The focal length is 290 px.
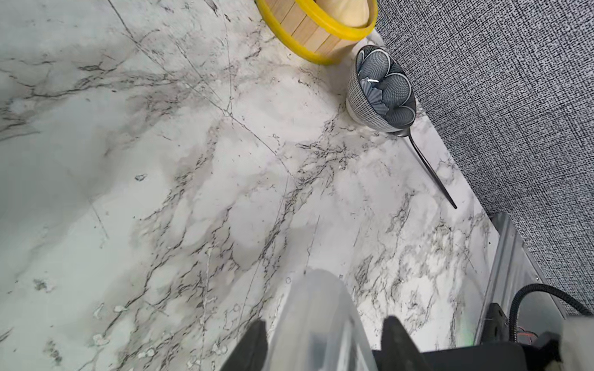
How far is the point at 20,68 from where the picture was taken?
20.8 cm

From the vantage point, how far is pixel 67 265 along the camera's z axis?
198mm

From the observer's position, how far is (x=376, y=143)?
409 millimetres

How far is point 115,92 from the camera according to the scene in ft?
0.776

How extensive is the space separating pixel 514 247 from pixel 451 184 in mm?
201

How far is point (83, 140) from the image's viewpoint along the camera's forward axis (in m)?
0.218

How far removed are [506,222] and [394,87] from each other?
386mm

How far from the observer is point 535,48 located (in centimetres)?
42.1

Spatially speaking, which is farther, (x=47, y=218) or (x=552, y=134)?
(x=552, y=134)

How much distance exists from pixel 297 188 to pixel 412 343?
0.237 meters

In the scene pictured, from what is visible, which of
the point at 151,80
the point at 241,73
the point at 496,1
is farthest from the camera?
the point at 496,1

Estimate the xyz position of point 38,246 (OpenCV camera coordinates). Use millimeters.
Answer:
(-158, 34, 193)

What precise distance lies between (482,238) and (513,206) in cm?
13.5

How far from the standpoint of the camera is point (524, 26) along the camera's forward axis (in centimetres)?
41.6

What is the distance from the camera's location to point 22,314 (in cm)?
18.3

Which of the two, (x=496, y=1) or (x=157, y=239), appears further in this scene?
(x=496, y=1)

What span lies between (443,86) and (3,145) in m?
0.606

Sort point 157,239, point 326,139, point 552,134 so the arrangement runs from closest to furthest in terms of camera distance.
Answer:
point 157,239 → point 326,139 → point 552,134

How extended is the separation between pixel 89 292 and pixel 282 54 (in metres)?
0.287

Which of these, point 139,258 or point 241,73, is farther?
point 241,73

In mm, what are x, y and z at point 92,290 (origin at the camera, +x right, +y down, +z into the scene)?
(-131, 63, 202)

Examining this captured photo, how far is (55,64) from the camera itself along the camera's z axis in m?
0.220

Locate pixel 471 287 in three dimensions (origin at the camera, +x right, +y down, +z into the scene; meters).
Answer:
(0.279, 0.151, 0.449)
